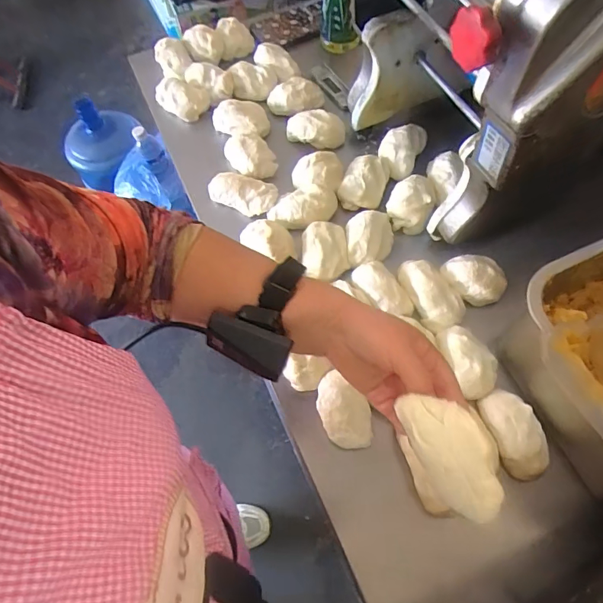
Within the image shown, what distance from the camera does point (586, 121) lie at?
16.54 inches

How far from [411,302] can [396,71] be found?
1.077 ft

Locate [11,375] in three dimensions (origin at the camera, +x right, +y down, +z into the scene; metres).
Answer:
(-0.139, 0.036, 0.216)

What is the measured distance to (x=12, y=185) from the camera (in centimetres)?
26.2

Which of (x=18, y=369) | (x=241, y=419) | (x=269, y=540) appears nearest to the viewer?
(x=18, y=369)

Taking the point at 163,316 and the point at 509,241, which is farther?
the point at 509,241

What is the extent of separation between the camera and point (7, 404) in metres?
0.21

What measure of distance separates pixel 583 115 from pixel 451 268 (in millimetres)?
219

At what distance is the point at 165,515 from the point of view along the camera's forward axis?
26.1cm

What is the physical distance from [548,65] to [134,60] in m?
0.72

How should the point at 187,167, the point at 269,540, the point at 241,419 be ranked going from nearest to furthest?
1. the point at 187,167
2. the point at 269,540
3. the point at 241,419

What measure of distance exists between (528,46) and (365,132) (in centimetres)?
37.6

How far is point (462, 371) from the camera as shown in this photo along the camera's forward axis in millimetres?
518

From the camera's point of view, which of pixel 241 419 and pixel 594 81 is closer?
pixel 594 81

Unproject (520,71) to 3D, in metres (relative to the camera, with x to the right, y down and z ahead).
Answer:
(0.176, -0.184, 0.360)

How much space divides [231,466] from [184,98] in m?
0.95

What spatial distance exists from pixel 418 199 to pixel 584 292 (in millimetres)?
235

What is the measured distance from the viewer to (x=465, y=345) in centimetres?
53.2

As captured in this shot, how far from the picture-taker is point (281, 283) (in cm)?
38.9

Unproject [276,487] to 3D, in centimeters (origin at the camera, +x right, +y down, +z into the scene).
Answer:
(-6.7, 50.5, 122.3)

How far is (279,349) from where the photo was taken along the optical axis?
35.2cm

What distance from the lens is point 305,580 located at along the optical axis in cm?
113.6

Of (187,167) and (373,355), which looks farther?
(187,167)
